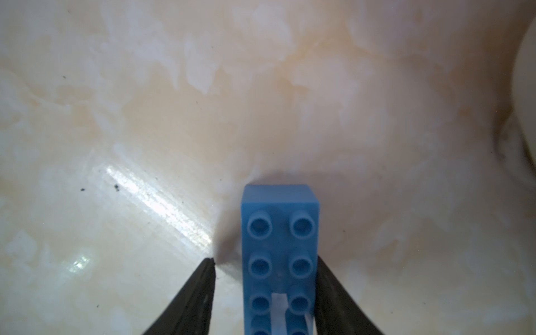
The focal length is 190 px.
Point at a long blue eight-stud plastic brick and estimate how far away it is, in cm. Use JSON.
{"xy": [280, 210], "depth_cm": 7.1}
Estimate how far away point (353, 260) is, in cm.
9.8
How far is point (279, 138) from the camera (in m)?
0.088
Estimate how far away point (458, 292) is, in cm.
10.2
